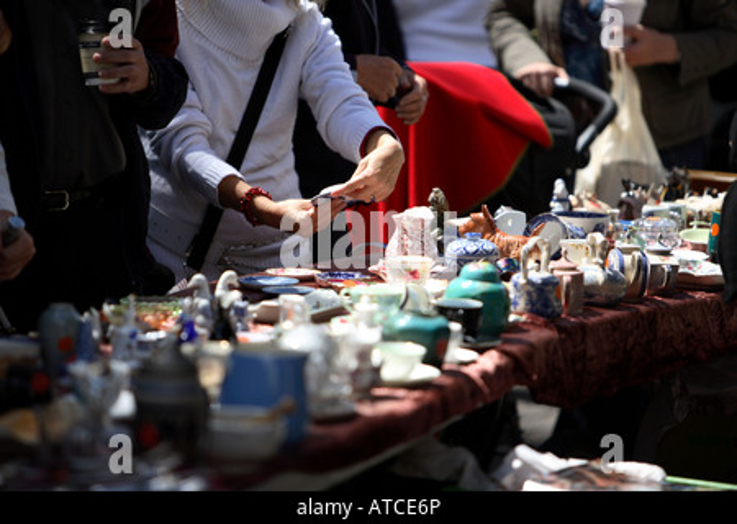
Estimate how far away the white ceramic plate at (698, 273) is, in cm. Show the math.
Edges: (678, 274), (723, 276)
Real size ≈ 12.3 cm
Apparent size = √((723 - 678)² + (276 - 274)²) = 45 px
Focal length ≈ 2070 px
Depth = focal length × real size / apparent size = 2070 × 12.3 / 45 = 565.8 cm
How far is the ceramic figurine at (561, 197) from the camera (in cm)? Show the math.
Edges: (557, 178), (562, 212)
Real size ≈ 11.2 cm
Apparent size = √((562 - 557)² + (212 - 178)²) = 34 px
Depth = focal length × real size / apparent size = 2070 × 11.2 / 34 = 681.9 cm
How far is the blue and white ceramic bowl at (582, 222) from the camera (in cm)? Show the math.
Edges: (556, 215), (609, 215)
Real size ≈ 16.3 cm
Apparent size = 609 - 556 = 53 px
Depth = focal length × real size / apparent size = 2070 × 16.3 / 53 = 636.6 cm
